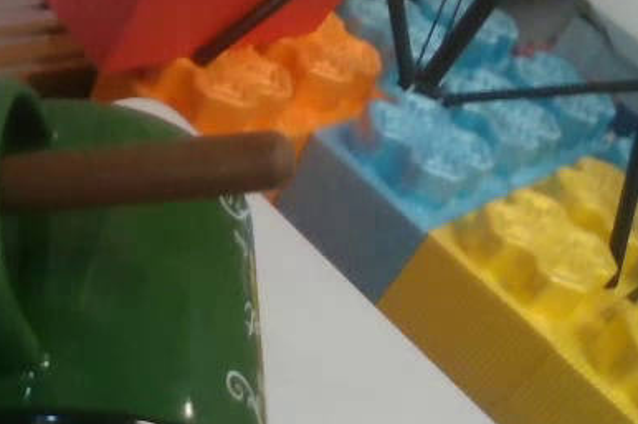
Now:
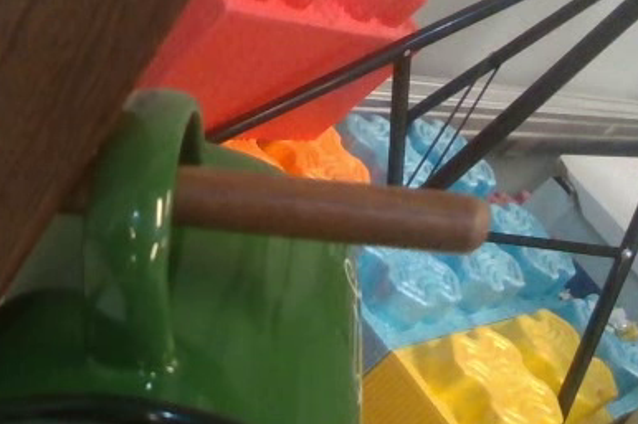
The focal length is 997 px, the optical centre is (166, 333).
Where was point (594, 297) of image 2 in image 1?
[633, 135]
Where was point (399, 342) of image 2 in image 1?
[434, 222]
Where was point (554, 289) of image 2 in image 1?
[596, 133]
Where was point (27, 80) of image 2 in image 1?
out of view
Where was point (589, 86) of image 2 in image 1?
out of view
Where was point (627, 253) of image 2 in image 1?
out of view
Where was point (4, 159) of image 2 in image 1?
out of view
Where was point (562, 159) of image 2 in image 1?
out of view
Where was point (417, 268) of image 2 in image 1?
[441, 143]
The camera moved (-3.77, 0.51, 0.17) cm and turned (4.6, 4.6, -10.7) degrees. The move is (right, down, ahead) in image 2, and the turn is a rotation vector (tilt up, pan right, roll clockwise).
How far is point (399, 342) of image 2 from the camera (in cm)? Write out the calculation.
Match in image 1: (434, 222)
Lens distortion: small
Without the rotation = (434, 222) rotated by (-4.6, -4.6, 10.7) degrees = (357, 346)
Shift in x = 357 - 399 = -42 px
Pixels from centre = 357 - 166 = 191 px
Depth = (focal length · move right - pixels from centre · move ahead) / shift = (997 · (-3.77) - 191 · 0.17) / (-42) = (-3758.69 - 32.47) / (-42) = -3791.16 / (-42) = 90.3 cm
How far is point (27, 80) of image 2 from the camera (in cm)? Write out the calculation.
Match in image 1: out of view, so can't triangulate
Estimated depth ≈ 13.4 cm
